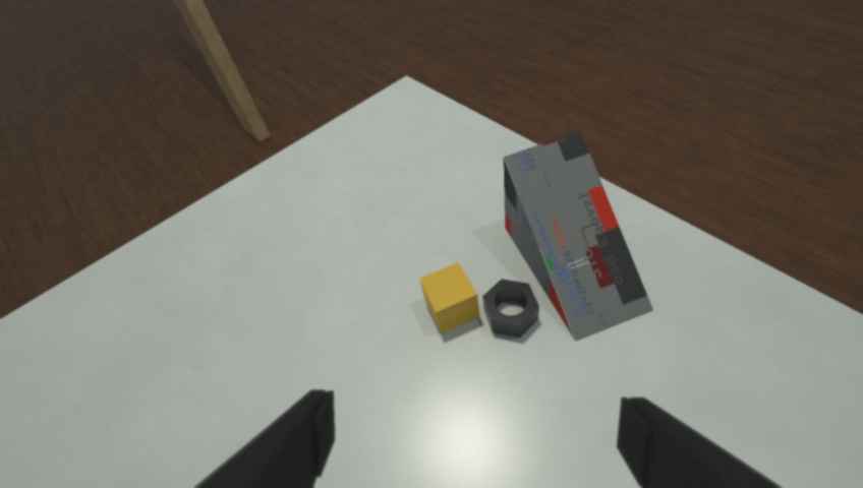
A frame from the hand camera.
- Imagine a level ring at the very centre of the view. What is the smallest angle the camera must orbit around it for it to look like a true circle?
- 40 deg
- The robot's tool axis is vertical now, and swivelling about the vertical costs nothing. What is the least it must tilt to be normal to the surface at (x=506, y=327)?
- 89 deg
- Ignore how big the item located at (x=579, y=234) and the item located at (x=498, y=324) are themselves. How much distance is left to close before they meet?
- 1.2 cm
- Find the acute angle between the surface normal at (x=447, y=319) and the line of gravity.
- 90 deg
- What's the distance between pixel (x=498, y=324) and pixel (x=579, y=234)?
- 7.9 cm
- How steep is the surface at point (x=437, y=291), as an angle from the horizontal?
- 0 deg
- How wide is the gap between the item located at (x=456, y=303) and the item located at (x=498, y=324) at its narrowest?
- 0.4 cm
